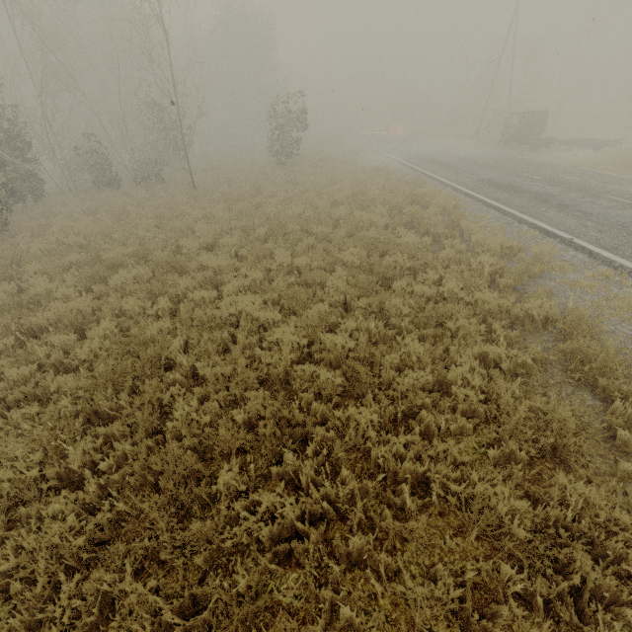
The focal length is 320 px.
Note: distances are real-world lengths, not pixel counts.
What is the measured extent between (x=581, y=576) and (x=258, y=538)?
2.93m

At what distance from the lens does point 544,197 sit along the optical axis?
468 inches

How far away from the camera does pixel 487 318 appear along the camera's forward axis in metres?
6.09

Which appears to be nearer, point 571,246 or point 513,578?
point 513,578

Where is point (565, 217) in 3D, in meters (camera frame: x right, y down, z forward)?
(7.79, -3.07, 9.87)

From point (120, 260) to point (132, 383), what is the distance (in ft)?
17.8

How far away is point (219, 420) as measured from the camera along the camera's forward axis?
4406mm

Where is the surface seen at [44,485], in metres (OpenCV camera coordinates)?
(-3.06, 1.91, 3.57)

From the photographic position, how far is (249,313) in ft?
20.2

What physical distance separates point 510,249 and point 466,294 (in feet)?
10.1

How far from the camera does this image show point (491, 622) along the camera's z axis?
8.41 ft

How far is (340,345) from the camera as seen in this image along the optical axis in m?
4.97

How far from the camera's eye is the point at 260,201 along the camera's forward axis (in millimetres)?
15578

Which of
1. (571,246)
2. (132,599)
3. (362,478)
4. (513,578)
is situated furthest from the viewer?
(571,246)

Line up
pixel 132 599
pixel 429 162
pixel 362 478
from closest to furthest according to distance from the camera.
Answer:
pixel 132 599, pixel 362 478, pixel 429 162

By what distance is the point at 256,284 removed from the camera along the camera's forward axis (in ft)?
23.5

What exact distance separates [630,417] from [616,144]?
24961mm

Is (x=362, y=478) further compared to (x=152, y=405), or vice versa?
(x=152, y=405)

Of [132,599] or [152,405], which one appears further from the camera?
[152,405]

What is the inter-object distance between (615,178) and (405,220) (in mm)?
10791

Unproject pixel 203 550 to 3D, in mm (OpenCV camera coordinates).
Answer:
(-1146, 2398, 3230)

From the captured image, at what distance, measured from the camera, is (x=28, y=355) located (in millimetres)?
5793
